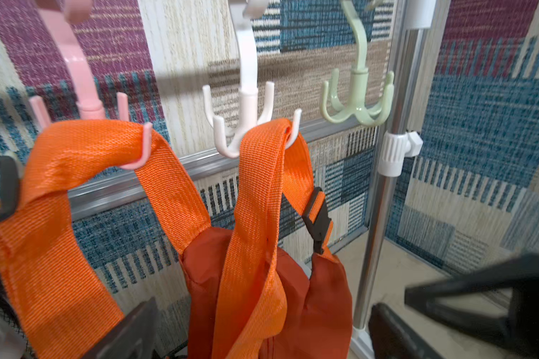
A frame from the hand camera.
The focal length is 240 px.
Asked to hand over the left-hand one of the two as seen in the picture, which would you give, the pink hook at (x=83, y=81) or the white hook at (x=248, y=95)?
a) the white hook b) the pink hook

b) the pink hook

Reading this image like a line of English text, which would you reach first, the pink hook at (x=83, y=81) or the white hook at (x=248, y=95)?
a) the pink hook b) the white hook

a) the pink hook

